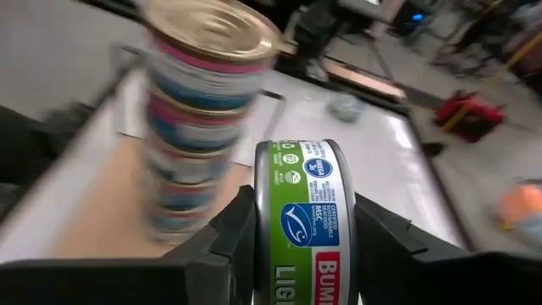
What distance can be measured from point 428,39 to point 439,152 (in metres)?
4.789

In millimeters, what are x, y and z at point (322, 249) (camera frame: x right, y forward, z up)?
(15, 86, -30)

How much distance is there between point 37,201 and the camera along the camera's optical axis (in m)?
0.332

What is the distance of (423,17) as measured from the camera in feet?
13.548

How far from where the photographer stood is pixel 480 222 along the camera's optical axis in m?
1.956

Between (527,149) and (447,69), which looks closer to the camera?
(527,149)

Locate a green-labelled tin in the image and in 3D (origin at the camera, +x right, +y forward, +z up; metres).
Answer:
(305, 224), at (0.010, 0.087, -0.023)

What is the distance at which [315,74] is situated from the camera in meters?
0.764

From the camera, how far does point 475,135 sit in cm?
268.8

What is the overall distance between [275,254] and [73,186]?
1.255ft

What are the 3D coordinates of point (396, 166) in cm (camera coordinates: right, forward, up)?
(28.8, 64.5, -3.0)

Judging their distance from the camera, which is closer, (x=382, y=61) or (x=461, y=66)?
(x=382, y=61)

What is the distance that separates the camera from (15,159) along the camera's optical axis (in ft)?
1.106

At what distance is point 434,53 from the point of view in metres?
4.266

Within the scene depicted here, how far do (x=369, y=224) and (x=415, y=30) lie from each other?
16.680ft

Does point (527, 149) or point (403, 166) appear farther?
point (527, 149)

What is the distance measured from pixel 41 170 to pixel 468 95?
10.199ft

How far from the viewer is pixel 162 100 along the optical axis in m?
0.176
